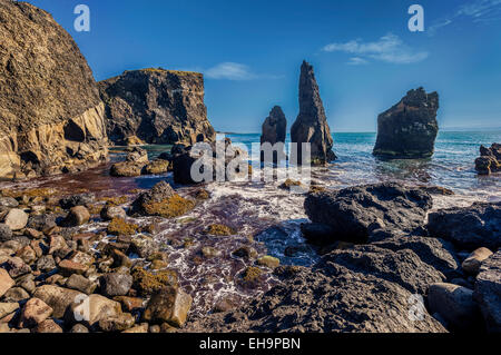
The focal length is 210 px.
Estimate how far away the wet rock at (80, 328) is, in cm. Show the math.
Edges: (69, 330), (89, 330)
Actual size ≈ 35.1 cm
Size in the image = 89 - 69 = 20 px
Distance = focal length * actual size / size in the image = 210 * 35.1 / 20 = 368.6 cm
